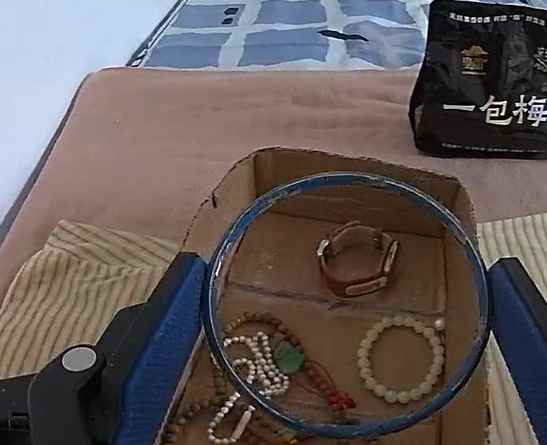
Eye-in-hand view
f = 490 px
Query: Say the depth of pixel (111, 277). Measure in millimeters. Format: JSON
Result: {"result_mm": 354}
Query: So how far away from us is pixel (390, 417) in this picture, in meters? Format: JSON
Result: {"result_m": 0.27}
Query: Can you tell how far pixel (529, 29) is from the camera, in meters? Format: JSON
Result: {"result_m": 0.38}
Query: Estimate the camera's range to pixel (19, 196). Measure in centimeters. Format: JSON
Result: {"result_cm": 44}
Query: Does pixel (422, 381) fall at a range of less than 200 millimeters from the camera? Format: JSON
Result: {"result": false}
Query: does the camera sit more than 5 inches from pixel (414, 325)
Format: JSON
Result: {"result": true}
